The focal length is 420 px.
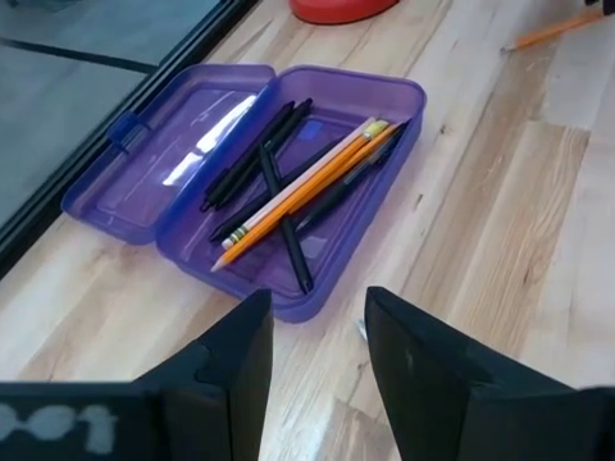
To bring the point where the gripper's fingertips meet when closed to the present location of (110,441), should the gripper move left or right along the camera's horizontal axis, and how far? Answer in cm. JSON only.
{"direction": "left", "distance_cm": 2.1}

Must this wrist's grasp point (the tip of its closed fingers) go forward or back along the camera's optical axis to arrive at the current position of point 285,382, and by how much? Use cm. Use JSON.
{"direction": "forward", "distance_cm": 15.1}

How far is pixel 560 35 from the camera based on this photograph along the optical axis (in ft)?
1.27

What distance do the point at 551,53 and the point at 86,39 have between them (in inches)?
111.04

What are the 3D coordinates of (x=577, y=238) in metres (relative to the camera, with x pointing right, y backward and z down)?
(0.175, -0.277, 0.006)

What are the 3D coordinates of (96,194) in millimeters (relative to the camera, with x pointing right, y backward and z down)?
(-205, -392, -35)

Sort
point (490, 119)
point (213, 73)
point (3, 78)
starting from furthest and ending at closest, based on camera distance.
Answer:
point (3, 78) > point (213, 73) > point (490, 119)

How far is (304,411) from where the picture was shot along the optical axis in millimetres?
248

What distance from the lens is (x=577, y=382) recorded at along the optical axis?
0.23 meters

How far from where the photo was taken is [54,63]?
7.842 feet

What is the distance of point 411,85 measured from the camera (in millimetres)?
332

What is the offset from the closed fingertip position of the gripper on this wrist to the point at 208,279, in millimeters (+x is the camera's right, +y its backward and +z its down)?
(-73, -175, 14)

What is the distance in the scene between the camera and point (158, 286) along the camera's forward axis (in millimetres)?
321

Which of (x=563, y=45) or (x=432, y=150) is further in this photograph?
(x=563, y=45)

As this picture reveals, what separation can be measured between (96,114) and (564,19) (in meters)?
2.08

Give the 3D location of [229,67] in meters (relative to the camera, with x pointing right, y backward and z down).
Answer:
(-0.082, -0.430, -0.170)

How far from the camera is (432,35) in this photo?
1.402 feet

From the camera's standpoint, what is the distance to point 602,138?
0.32 m

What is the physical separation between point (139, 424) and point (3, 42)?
11.926ft

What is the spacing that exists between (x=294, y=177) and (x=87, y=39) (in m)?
2.76

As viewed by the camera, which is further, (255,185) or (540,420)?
(255,185)

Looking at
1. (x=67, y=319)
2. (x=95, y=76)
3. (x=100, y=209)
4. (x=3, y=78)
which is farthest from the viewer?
(x=3, y=78)

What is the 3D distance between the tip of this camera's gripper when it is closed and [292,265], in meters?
0.18

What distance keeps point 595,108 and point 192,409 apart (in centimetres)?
39.2

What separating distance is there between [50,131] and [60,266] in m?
2.03

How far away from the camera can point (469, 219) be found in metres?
0.30

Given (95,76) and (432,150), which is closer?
(432,150)
